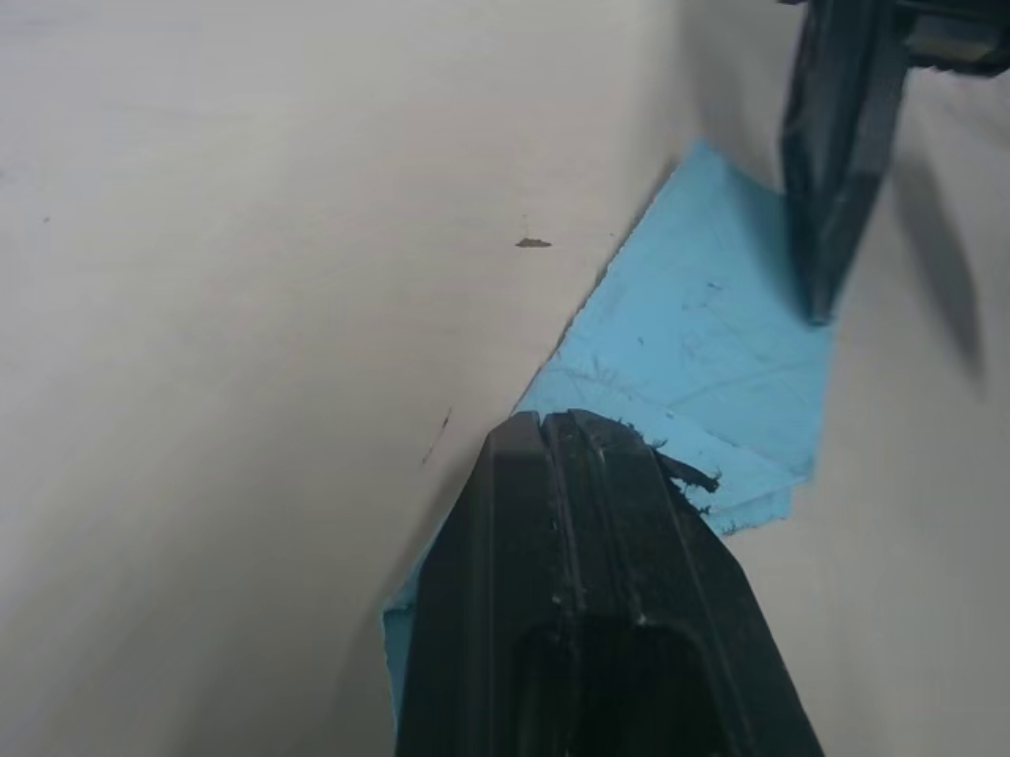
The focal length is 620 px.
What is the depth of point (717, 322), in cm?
12.2
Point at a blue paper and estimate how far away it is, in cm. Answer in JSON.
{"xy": [692, 347], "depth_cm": 11.7}
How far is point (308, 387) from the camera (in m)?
0.10
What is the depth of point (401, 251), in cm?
12.0
